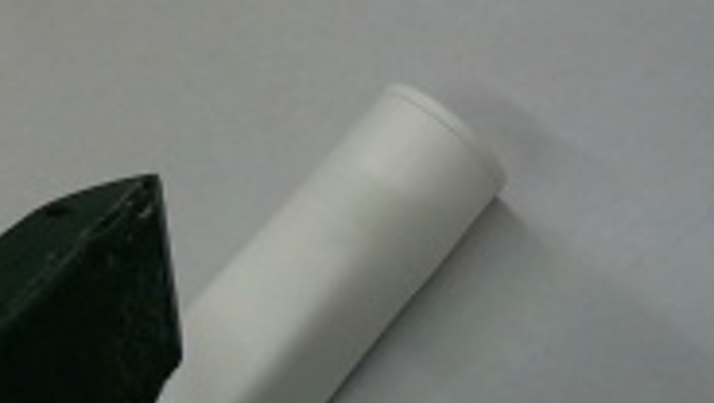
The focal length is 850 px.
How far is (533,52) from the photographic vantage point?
0.494 ft

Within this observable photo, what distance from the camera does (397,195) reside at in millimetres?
122

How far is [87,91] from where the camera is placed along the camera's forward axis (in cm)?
18.7

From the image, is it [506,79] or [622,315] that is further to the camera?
[506,79]

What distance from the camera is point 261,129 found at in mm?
165

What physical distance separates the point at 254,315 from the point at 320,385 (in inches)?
0.55

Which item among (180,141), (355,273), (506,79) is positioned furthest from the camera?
(180,141)

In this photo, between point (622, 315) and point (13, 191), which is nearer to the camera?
point (622, 315)

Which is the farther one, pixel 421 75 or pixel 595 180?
pixel 421 75

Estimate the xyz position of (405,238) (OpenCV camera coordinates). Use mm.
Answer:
(7, 5, 122)

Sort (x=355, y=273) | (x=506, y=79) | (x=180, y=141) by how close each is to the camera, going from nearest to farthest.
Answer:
(x=355, y=273)
(x=506, y=79)
(x=180, y=141)

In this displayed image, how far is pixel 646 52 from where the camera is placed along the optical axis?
142 mm

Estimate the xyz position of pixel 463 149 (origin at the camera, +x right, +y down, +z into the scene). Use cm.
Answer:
(1.6, -0.8, 12.3)

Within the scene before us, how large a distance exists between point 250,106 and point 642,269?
83 millimetres

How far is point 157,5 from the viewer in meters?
0.19

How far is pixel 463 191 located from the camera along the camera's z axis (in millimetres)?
124

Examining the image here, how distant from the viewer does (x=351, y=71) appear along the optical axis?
0.16 metres

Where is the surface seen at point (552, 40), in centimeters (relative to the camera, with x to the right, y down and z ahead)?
(3.6, -3.0, 15.0)

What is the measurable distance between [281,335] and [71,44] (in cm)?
10.7

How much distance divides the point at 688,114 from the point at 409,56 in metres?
0.05

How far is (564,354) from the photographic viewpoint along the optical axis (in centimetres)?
12.2

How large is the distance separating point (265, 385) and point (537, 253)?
45 millimetres

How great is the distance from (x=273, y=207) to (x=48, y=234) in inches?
3.00
